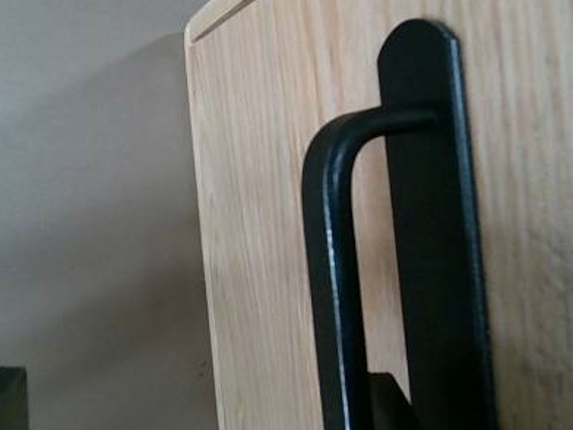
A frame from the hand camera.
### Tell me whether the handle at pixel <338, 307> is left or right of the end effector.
right

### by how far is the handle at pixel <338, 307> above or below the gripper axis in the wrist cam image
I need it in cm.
up by 2.6 centimeters

